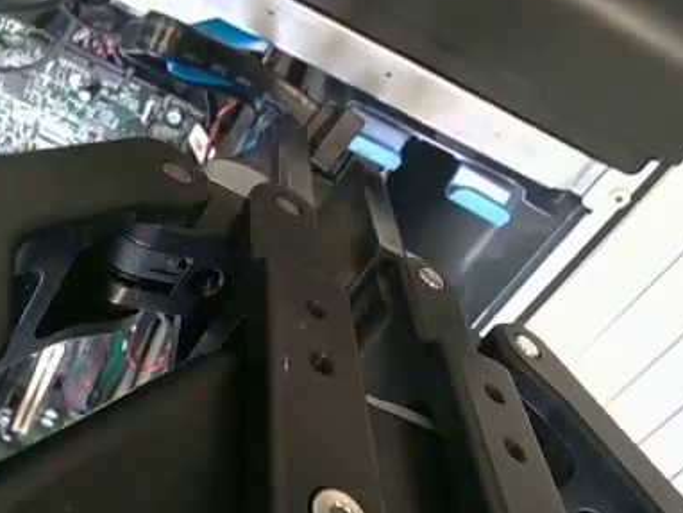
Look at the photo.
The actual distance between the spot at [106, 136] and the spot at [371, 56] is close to 0.21 meters.
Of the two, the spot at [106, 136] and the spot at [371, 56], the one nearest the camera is the spot at [371, 56].
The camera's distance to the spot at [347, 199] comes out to 0.16 meters.
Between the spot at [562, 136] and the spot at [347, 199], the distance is 0.05 meters.
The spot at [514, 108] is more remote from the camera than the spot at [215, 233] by 0.04 meters.
